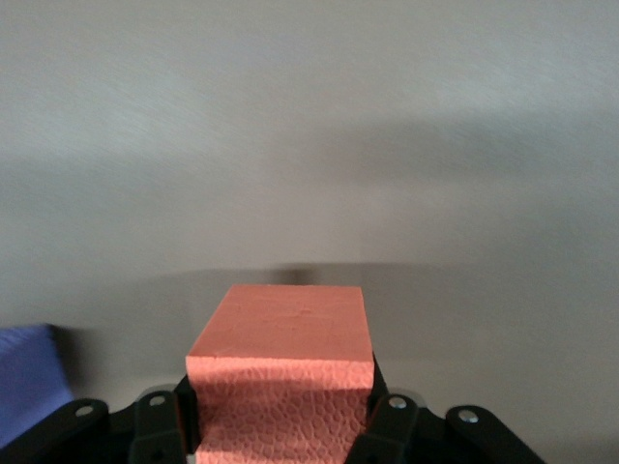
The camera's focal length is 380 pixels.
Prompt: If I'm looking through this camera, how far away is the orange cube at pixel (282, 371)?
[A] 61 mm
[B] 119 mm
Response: [B] 119 mm

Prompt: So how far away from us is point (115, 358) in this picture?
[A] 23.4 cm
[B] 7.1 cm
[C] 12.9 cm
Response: [A] 23.4 cm

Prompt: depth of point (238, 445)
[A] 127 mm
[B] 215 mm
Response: [A] 127 mm

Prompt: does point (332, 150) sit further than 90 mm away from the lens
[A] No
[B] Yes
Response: [B] Yes

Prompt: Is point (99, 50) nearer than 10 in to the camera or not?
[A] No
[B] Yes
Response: [B] Yes

